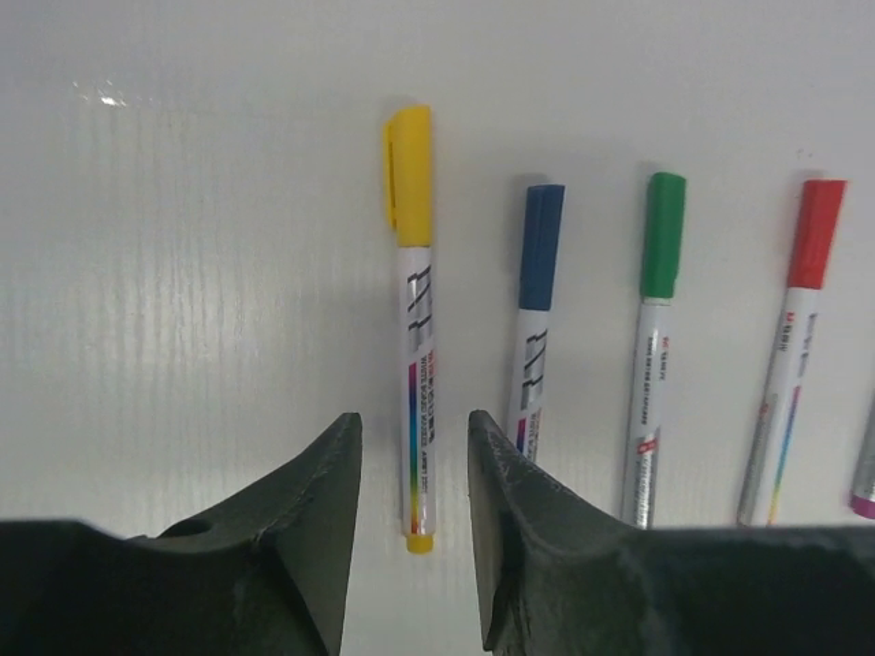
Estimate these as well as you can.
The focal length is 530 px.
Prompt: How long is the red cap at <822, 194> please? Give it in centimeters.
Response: 3.9 cm

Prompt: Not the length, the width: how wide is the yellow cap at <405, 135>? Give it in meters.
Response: 0.014 m

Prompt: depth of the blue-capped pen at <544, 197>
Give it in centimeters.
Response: 16.7 cm

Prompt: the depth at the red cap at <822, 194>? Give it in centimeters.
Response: 18.9 cm

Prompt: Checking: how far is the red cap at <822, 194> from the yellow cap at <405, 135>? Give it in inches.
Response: 5.9 in

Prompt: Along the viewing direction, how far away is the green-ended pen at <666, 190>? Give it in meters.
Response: 0.176 m

